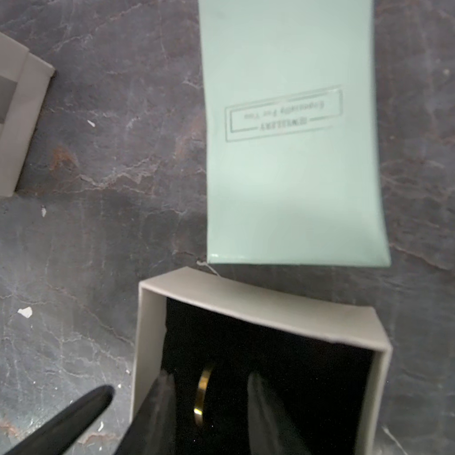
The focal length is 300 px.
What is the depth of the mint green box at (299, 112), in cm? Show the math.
Actual size ≈ 4.6 cm
Edges: (206, 116), (375, 110)
Size in pixels = √((375 - 206)² + (116 - 110)²) = 169 px
Depth = focal length × actual size / size in pixels = 300 × 4.6 / 169 = 8.2 cm
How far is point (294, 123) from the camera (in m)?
0.08
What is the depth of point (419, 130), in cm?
9.6
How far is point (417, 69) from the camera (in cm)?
9.6
